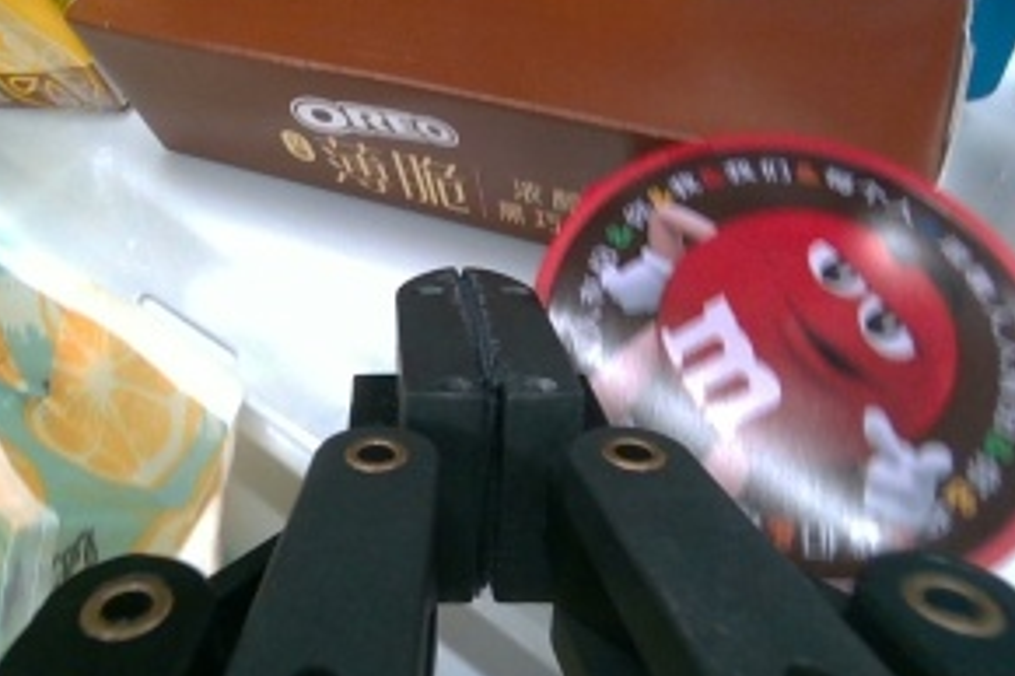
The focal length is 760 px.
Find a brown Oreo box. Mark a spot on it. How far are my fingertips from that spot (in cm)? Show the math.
Where the fingertips would meet: pixel (474, 355), depth ≈ 11.2 cm
Brown Oreo box: pixel (516, 57), depth ≈ 15.1 cm
Ahead = object depth - fingertip depth = 15.1 - 11.2 = 3.9 cm
Right of the fingertips ≈ 1.1 cm
Down from the fingertips ≈ -5.7 cm
Total distance = sqrt(ahead^2 + right^2 + down^2) = sqrt(3.9^2 + 1.1^2 + (-5.7)^2) = 7.0 cm
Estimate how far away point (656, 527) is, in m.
0.06
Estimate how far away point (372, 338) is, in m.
0.19
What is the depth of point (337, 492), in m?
0.07
